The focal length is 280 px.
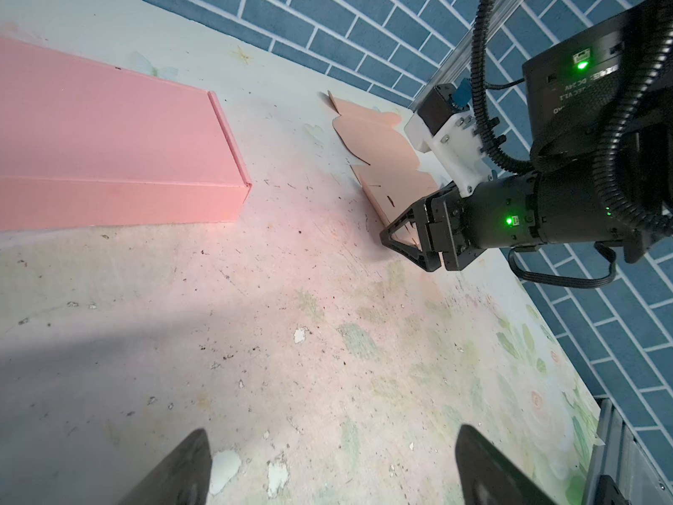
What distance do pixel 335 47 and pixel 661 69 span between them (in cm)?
49.6

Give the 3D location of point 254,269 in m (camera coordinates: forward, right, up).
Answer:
(0.246, -0.072, -0.015)

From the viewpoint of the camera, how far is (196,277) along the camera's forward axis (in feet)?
0.70

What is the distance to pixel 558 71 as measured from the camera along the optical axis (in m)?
0.18

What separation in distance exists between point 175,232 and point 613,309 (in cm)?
73.7

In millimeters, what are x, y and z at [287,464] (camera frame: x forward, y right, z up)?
(182, -34, -135)

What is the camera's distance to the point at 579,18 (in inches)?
22.06

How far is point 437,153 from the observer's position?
27.1 cm

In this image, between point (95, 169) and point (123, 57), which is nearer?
point (95, 169)

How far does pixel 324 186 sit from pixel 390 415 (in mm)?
254

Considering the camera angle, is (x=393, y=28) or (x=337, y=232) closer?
(x=337, y=232)

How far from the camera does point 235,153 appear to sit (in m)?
0.24

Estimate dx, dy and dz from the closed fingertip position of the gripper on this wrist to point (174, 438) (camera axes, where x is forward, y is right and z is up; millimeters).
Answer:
(67, -92, -44)

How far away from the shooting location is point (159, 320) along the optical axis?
0.18 m

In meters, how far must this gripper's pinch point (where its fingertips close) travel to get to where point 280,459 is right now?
0.12

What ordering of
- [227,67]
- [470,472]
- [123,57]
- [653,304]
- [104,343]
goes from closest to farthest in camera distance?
[470,472] → [104,343] → [123,57] → [227,67] → [653,304]

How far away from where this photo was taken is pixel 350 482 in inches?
7.82

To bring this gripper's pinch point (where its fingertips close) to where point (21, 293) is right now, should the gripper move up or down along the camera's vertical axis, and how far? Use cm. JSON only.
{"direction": "up", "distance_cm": 3.7}

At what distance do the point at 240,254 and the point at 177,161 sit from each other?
0.08 metres

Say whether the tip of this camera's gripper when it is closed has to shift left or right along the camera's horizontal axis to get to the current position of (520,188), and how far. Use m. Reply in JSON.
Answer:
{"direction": "right", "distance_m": 0.147}

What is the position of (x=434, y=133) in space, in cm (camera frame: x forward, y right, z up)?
(26.9, 8.9, 9.9)

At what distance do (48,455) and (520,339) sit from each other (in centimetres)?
56.1

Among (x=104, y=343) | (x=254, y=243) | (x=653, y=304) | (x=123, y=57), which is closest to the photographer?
(x=104, y=343)

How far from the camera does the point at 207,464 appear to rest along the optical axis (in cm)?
8.5

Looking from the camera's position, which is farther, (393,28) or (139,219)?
(393,28)

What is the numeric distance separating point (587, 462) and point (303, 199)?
0.54 meters

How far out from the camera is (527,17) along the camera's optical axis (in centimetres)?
61.7
